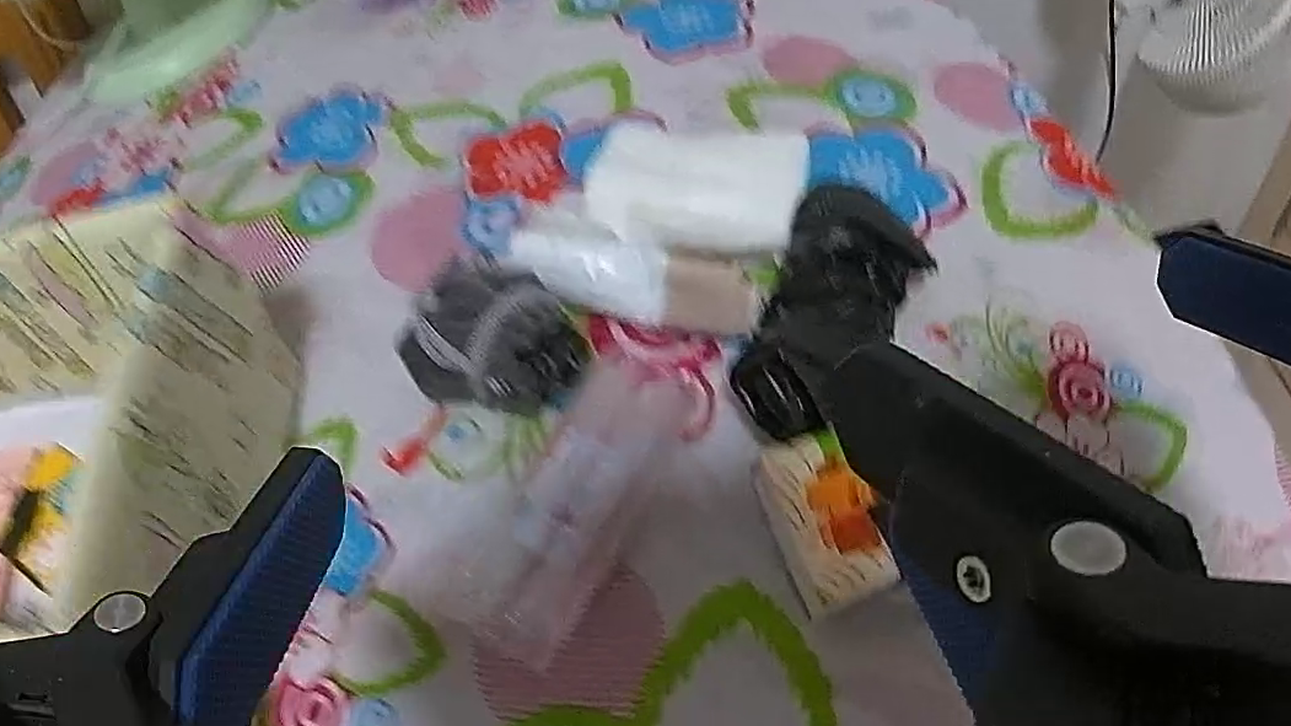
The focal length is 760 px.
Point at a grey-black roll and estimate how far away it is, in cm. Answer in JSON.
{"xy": [488, 340], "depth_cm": 24.4}
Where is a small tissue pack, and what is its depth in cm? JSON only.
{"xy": [832, 519], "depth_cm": 19.9}
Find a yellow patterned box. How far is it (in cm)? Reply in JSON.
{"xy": [27, 390], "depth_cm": 25.7}
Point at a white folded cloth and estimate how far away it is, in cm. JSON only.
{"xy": [703, 181], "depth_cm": 29.9}
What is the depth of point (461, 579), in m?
0.221
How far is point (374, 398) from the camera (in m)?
0.274
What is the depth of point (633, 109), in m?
0.383
